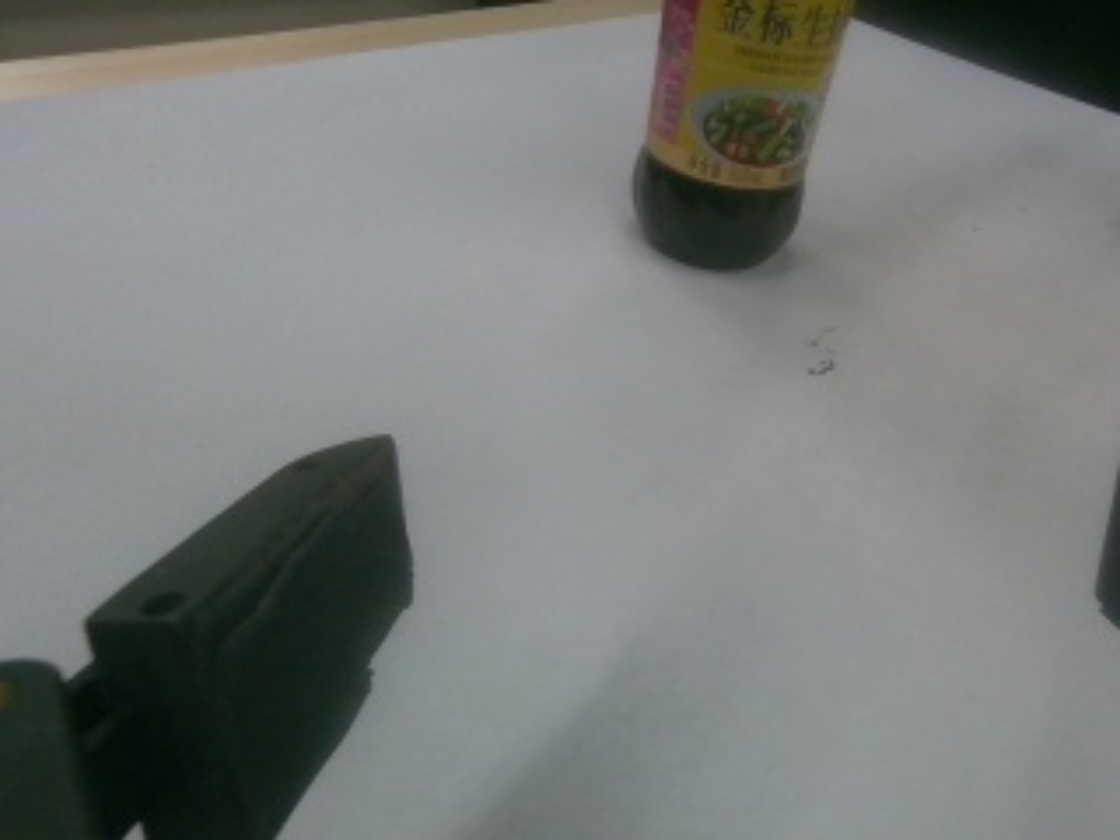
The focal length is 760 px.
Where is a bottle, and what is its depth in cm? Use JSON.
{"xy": [747, 50], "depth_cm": 23.1}
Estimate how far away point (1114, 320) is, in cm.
31.4
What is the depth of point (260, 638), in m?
0.061
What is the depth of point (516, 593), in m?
0.170
